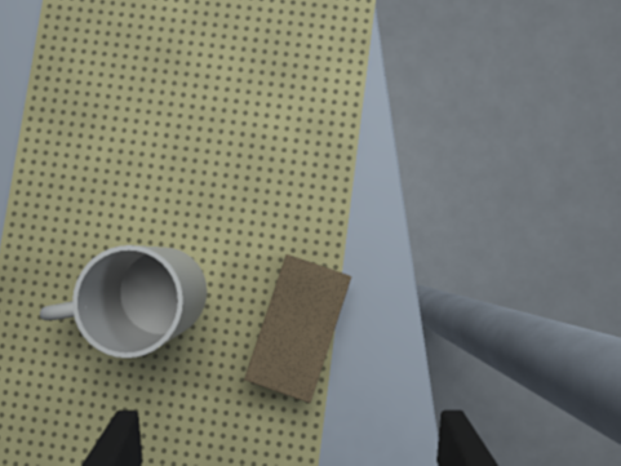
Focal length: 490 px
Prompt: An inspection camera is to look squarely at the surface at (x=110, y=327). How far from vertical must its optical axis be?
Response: approximately 90 degrees

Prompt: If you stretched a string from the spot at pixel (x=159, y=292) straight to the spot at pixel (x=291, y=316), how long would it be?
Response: approximately 110 mm

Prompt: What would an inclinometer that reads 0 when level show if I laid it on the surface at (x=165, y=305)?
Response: approximately 0 degrees

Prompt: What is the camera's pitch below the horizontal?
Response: approximately 87 degrees

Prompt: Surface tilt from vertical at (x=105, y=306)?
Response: approximately 0 degrees

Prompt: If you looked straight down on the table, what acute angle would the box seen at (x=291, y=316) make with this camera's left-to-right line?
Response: approximately 72 degrees

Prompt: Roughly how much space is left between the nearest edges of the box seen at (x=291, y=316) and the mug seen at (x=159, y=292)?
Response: approximately 49 mm

